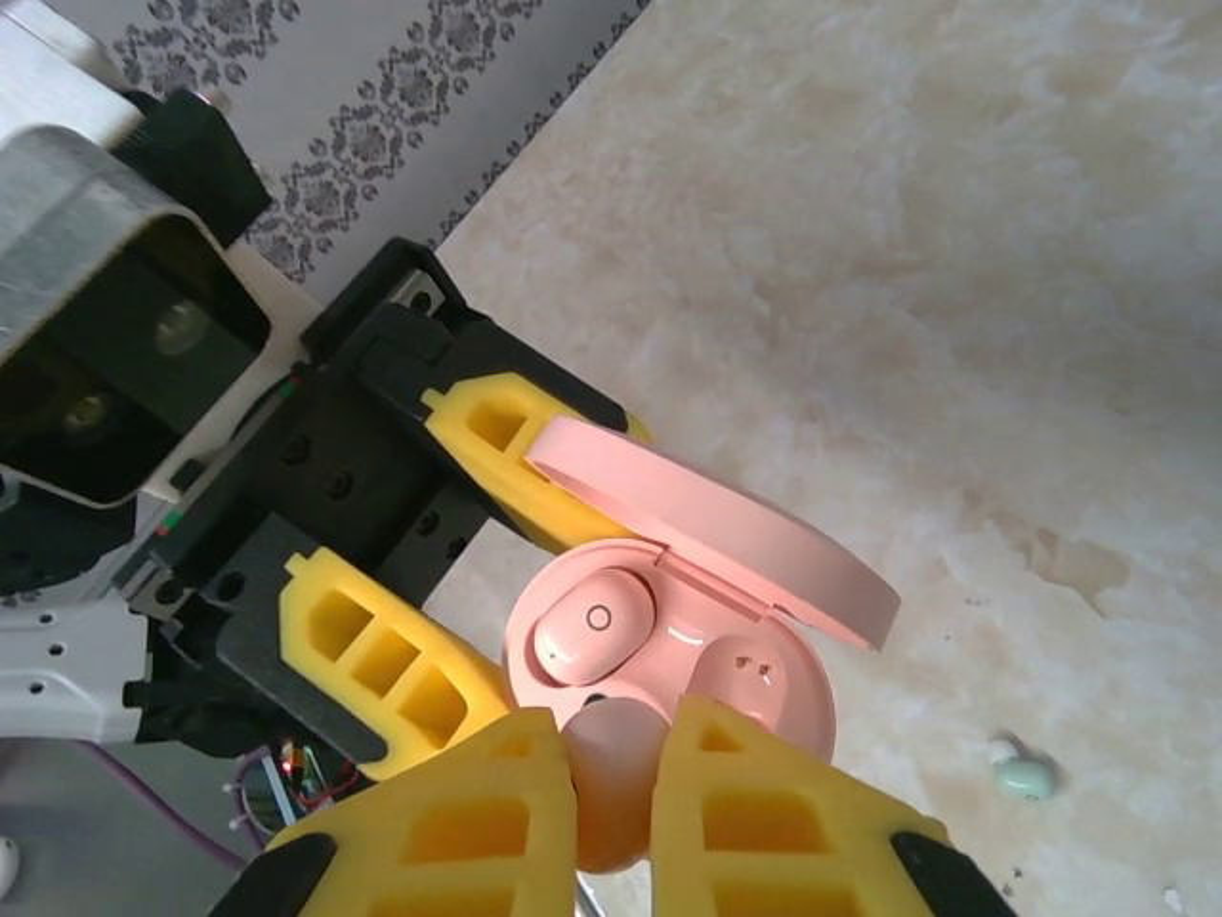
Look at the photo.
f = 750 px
Calculate the distance from the pink earbud at (600, 621) to the pink case at (778, 564). Use centimeters. Tell me briefly.
=> Somewhere around 4 centimetres.
What's farther from the viewpoint: the pink earbud at (600, 621) or the pink case at (778, 564)? Answer in a sentence.
=> The pink earbud sits farther back.
How long is the pink earbud at (600, 621) physically (centimeters)? Tell me briefly.
=> Maybe 2 centimetres.
Verify: width of the pink earbud at (600, 621) > 2.8 centimetres? (Y/N)
=> N
